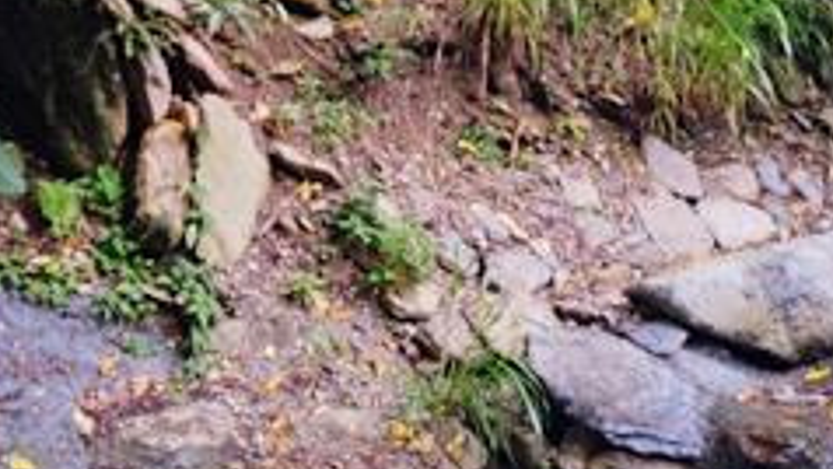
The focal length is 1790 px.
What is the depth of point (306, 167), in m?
7.598
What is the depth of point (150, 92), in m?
7.277
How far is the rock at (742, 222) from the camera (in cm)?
844.5
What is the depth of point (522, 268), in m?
7.734
